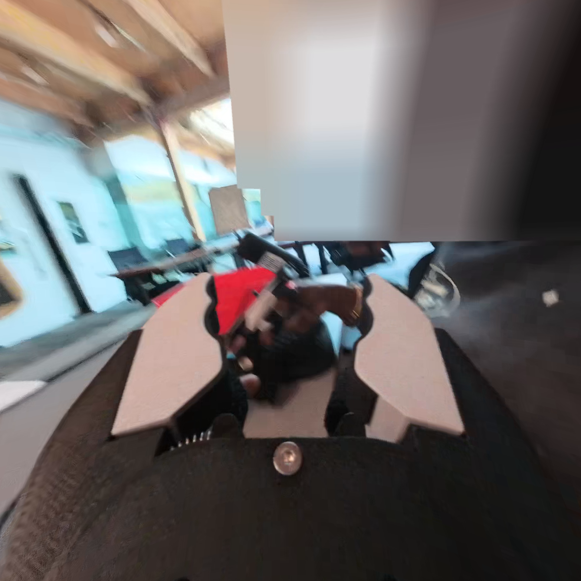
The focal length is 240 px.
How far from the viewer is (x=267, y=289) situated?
0.323 m

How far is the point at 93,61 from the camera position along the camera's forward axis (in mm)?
3184

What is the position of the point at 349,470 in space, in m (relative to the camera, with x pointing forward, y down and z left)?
(0.047, 0.035, -0.011)

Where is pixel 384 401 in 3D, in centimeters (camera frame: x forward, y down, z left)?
(6.4, 2.9, -2.5)

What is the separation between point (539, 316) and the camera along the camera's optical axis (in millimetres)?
134

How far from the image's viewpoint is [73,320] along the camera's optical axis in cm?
420.6

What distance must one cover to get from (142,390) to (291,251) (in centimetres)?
182.4

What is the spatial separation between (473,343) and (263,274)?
52.2 centimetres

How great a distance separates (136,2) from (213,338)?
13.102ft

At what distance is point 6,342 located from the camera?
3479 millimetres

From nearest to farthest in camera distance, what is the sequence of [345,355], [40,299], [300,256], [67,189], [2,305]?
1. [345,355]
2. [2,305]
3. [300,256]
4. [40,299]
5. [67,189]

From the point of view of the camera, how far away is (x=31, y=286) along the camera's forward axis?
12.458ft

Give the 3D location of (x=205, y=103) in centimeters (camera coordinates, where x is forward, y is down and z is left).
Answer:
(400.6, -306.6, 139.0)

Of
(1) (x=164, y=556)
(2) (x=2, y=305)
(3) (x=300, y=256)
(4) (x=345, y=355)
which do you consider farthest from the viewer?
(3) (x=300, y=256)

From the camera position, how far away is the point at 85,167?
4.781 meters

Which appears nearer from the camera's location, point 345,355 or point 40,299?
point 345,355

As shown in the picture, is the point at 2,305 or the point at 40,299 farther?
the point at 40,299

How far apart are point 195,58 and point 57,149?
10.129 ft

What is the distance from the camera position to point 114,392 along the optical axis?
0.217ft

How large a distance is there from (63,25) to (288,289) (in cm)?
467.4

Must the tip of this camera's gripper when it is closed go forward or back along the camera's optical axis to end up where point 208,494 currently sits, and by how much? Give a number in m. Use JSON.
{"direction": "back", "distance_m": 0.099}

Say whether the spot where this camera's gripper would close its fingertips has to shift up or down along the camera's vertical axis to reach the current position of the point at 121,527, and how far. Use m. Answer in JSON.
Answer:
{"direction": "down", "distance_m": 0.049}

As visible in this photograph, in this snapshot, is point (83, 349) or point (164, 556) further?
point (83, 349)

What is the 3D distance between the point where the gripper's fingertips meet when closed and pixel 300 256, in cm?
185.0

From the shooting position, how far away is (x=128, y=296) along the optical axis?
2.930 m

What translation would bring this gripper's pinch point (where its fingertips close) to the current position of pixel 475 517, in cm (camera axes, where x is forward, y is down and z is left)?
(-10.2, 4.9, -3.2)
